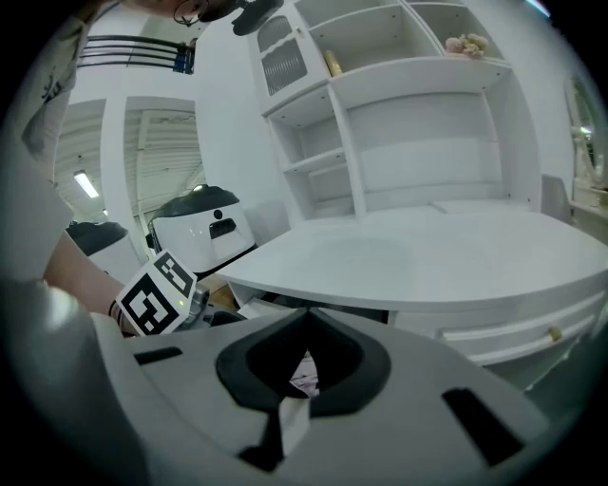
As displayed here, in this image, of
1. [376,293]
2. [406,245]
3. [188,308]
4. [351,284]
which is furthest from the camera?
[406,245]

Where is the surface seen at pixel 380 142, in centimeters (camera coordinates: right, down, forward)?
(31.6, -42.6, 51.6)

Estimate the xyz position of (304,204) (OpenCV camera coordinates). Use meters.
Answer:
(-0.016, -0.169, 0.664)

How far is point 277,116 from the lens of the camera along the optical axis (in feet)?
1.520

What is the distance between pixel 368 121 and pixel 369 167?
0.211m

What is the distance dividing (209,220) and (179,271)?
60.8 cm

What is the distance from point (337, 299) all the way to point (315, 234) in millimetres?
294

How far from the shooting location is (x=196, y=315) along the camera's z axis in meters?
0.138

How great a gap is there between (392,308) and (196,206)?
0.812 m

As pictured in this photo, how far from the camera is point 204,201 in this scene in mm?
617

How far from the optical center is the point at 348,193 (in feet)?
2.176

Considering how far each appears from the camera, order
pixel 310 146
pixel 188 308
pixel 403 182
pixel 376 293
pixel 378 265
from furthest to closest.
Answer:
1. pixel 310 146
2. pixel 403 182
3. pixel 378 265
4. pixel 376 293
5. pixel 188 308

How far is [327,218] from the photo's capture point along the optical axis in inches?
24.68

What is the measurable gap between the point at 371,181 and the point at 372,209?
127mm

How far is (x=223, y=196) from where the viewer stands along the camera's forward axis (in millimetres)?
723

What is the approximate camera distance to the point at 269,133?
1.589ft

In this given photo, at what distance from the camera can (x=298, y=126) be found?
59.4 centimetres

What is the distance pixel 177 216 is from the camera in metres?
0.532

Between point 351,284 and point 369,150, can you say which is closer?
point 351,284

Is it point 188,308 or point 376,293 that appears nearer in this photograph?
point 188,308

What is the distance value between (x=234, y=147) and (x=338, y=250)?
115.2 centimetres

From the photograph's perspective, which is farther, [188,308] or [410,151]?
[410,151]

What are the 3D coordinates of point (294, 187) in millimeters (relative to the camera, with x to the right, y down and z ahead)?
(-56, -229, 596)
